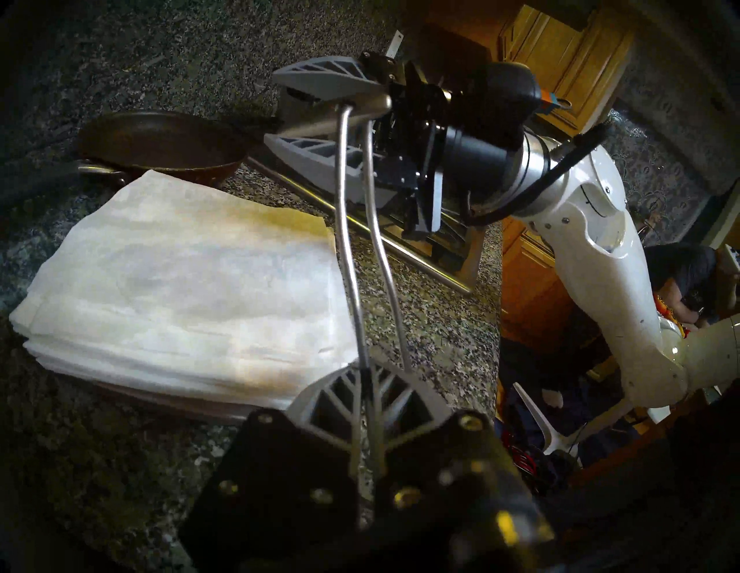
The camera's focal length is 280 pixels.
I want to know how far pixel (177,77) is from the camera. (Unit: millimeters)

375 mm

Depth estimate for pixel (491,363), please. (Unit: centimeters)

29.0 cm

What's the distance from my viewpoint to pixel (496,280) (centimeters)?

46.3 cm

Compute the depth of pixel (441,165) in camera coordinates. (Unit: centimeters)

17.7 cm

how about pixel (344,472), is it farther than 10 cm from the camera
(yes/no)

No

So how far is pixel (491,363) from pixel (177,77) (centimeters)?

61.9 cm

